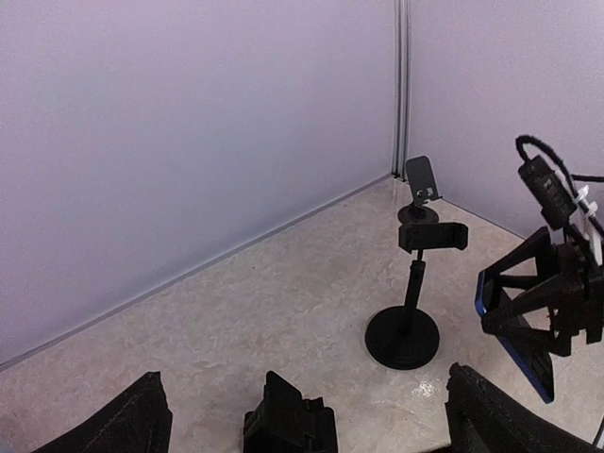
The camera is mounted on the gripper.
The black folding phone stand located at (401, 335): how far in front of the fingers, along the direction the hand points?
10.8 inches.
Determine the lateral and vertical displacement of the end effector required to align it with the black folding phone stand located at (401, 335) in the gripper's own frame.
5.6 inches to the right, 10.0 inches down.
